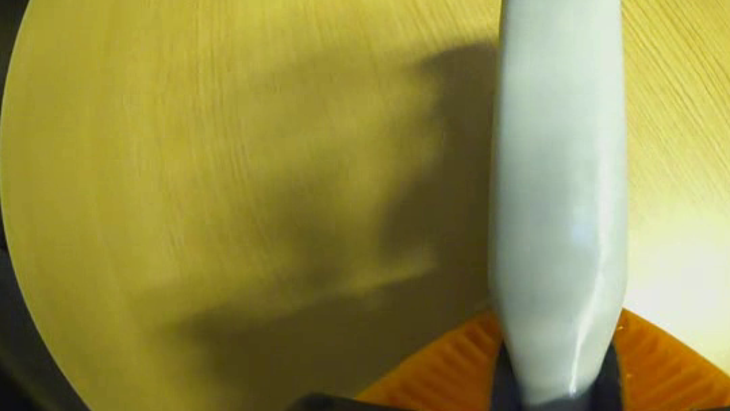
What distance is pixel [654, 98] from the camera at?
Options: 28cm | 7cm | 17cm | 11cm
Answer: 17cm
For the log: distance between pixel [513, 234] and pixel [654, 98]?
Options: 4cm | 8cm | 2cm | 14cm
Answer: 14cm
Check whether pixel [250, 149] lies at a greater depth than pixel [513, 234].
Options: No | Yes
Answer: Yes
